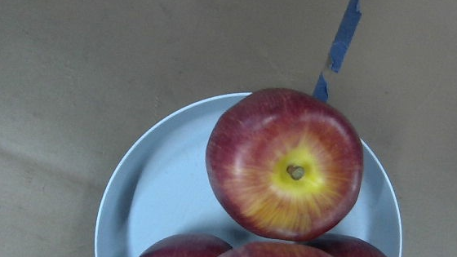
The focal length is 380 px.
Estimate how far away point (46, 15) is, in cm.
22.6
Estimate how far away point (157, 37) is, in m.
0.23
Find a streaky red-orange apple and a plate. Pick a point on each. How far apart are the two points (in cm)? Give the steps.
Streaky red-orange apple: at (285, 157), depth: about 16.7 cm
Plate: at (157, 197), depth: about 23.5 cm
Gap in the image plane: about 7.3 cm
Depth gap = 23.5 - 16.7 = 6.8 cm
Total distance = sqrt(gap in the image plane^2 + depth gap^2) = sqrt(7.3^2 + 6.8^2) = 10.0 cm
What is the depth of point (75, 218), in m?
0.24
